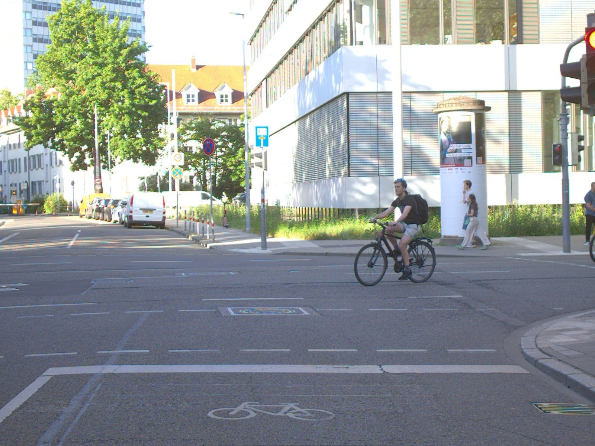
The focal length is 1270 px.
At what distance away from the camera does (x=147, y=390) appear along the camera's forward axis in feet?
33.7

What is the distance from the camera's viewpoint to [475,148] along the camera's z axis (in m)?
36.0

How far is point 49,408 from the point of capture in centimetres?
941

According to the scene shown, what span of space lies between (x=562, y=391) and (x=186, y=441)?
3.77m

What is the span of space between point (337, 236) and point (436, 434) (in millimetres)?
32490

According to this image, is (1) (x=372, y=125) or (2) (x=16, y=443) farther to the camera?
(1) (x=372, y=125)

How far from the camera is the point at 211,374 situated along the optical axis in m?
11.2

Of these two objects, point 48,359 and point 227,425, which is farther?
point 48,359

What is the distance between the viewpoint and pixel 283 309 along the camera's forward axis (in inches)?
672

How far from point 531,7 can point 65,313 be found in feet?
112

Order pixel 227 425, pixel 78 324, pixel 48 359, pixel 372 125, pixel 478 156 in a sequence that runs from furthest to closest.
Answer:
pixel 372 125, pixel 478 156, pixel 78 324, pixel 48 359, pixel 227 425

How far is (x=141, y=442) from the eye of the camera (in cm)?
807

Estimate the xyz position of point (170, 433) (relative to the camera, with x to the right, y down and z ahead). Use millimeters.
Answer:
(-841, 1391, 8458)

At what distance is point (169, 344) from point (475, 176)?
23.8 metres

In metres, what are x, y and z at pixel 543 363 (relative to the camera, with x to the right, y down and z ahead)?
(2.30, 1.30, 11.89)

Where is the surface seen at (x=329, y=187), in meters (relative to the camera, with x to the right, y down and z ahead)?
(1.38, -1.53, 55.42)

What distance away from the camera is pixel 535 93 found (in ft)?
156

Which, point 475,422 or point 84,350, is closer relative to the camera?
point 475,422

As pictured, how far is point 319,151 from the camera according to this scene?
59104 mm

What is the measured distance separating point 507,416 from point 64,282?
15.3 m

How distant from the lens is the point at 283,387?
10506 mm

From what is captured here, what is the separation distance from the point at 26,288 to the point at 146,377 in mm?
11410

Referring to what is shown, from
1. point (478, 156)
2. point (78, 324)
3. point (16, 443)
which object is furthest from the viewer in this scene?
point (478, 156)
